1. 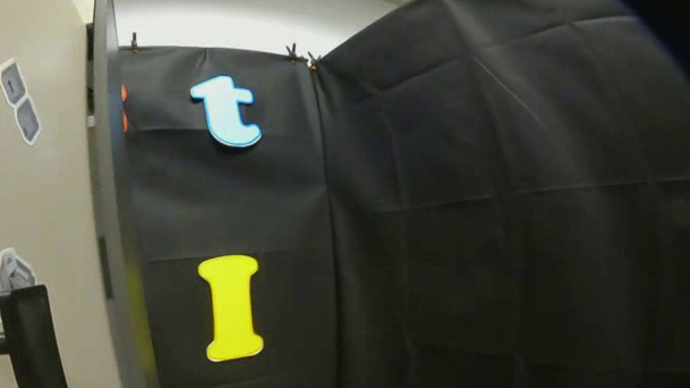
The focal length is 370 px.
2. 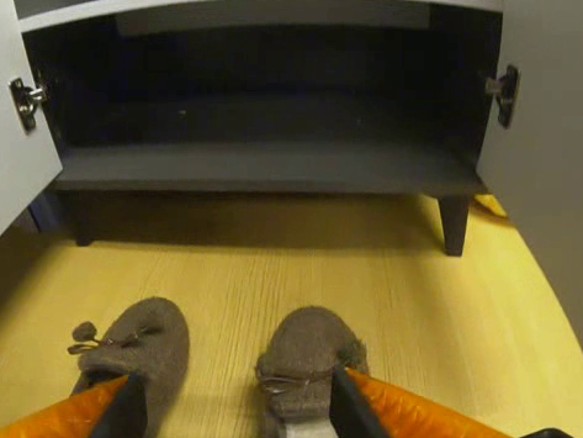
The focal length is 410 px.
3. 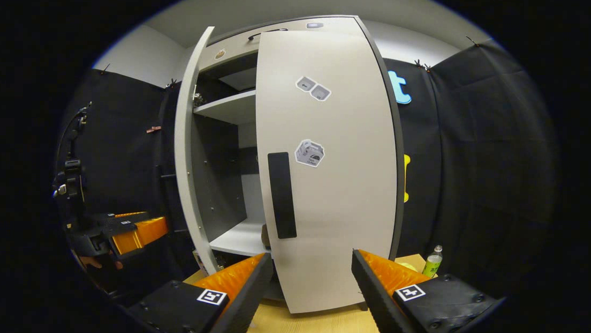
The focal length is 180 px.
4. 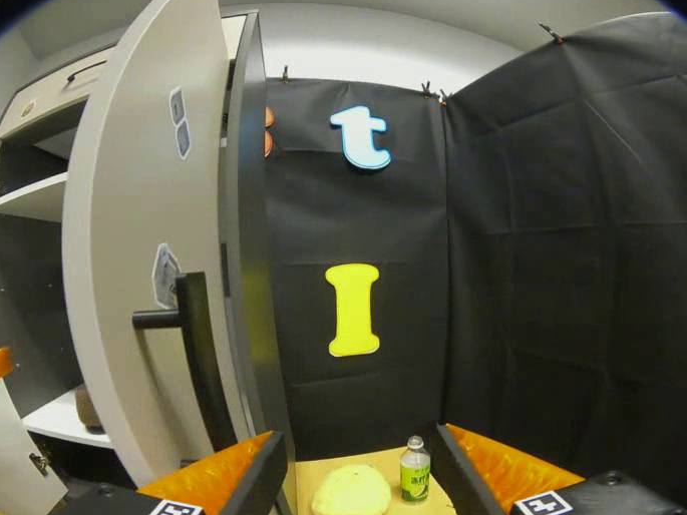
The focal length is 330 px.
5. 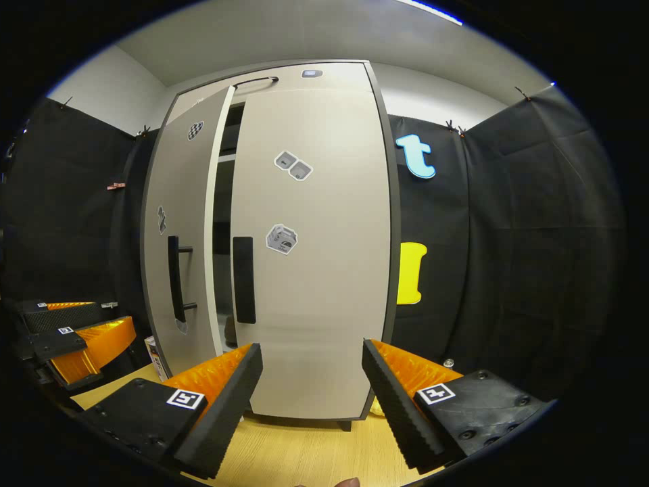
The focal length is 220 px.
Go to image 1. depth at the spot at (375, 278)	0.953 m
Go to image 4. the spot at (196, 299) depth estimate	0.127 m
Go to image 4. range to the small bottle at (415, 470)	0.485 m
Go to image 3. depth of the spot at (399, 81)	0.802 m
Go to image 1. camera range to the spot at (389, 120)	0.945 m
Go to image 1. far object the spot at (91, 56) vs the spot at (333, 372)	the spot at (333, 372)
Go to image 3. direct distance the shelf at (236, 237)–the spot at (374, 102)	0.559 m
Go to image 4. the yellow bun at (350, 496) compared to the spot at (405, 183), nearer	the yellow bun at (350, 496)
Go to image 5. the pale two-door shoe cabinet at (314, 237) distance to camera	0.312 m
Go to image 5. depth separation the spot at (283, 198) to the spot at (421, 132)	0.623 m
